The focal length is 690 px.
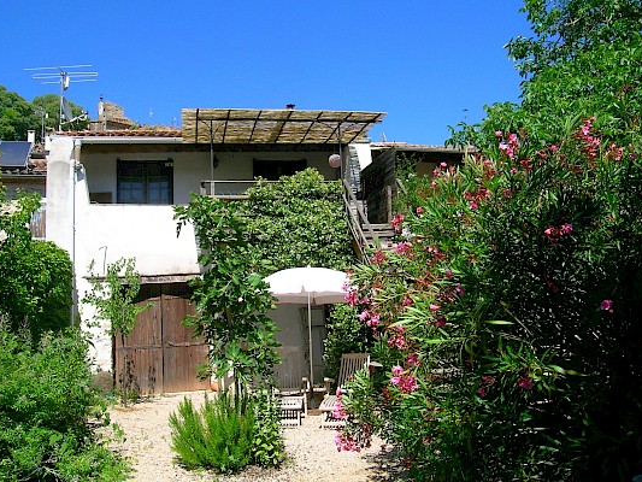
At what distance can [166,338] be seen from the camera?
15295 millimetres

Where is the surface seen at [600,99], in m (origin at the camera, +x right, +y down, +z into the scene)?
(2.48, -1.26, 6.15)

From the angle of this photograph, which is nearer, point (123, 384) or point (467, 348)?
point (467, 348)

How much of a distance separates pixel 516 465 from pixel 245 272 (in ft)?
16.0

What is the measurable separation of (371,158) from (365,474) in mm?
11755

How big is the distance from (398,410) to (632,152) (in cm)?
279

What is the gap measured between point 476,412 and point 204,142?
545 inches

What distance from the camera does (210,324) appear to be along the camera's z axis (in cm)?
843

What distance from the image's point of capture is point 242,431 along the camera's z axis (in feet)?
26.5

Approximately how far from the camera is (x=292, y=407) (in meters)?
11.0

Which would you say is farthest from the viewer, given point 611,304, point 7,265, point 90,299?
point 90,299

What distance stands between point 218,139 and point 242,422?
9.78 m

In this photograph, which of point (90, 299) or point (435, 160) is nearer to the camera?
point (90, 299)

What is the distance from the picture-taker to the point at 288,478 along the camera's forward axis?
781 cm

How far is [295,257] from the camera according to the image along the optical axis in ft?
48.6

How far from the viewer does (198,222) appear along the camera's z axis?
8531mm

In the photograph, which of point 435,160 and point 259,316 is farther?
point 435,160

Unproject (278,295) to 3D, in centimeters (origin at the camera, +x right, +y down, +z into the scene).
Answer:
(-78, 101, 1258)

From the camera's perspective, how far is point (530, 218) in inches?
156

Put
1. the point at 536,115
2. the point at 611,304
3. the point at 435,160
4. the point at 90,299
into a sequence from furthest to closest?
the point at 435,160 → the point at 90,299 → the point at 536,115 → the point at 611,304

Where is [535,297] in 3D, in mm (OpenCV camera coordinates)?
(1270, 332, 4091)

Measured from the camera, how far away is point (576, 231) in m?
3.99

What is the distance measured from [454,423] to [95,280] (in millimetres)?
12142
